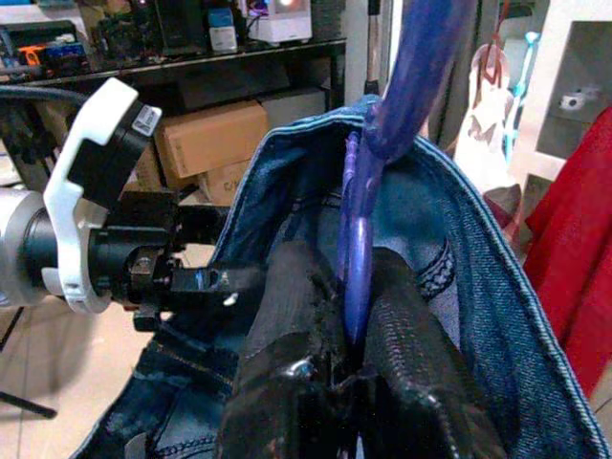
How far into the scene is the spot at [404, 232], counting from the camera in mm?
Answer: 131 mm
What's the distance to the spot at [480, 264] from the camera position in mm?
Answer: 105 mm
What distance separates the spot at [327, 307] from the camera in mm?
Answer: 67 mm
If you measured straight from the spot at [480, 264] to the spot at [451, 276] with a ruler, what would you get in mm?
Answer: 17 mm
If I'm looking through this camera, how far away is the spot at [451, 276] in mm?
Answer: 122 mm
